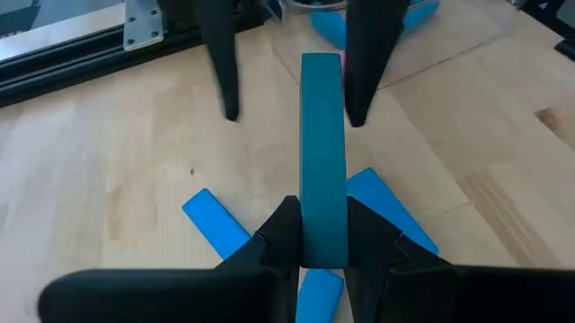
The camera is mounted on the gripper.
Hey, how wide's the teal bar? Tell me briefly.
Looks like 0.6 in.
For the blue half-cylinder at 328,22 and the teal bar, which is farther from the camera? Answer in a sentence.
The blue half-cylinder is further away.
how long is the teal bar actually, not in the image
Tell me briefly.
Roughly 2.8 in.
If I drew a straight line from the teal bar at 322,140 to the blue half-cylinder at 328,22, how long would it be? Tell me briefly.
Somewhere around 10.7 in.
